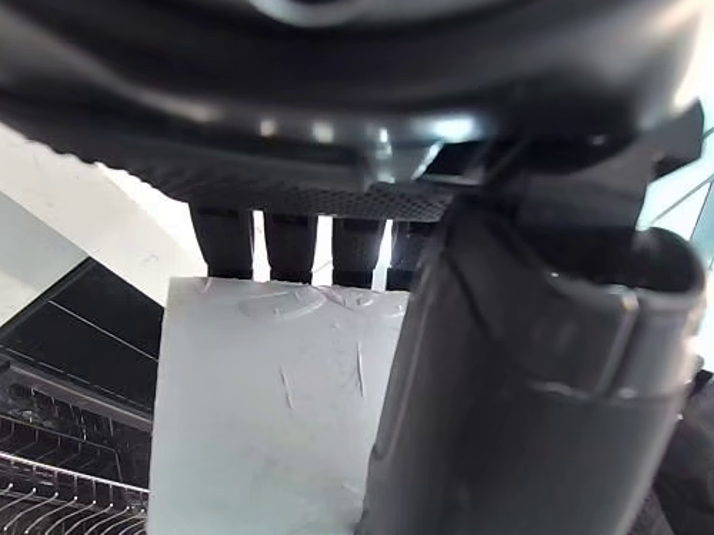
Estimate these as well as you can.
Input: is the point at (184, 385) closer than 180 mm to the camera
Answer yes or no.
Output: Yes
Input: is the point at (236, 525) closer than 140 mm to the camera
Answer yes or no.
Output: Yes
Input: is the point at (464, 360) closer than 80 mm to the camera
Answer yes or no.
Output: Yes
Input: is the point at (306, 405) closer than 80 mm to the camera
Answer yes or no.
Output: No
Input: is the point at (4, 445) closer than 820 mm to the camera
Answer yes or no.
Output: Yes
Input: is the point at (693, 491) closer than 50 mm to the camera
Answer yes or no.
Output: No
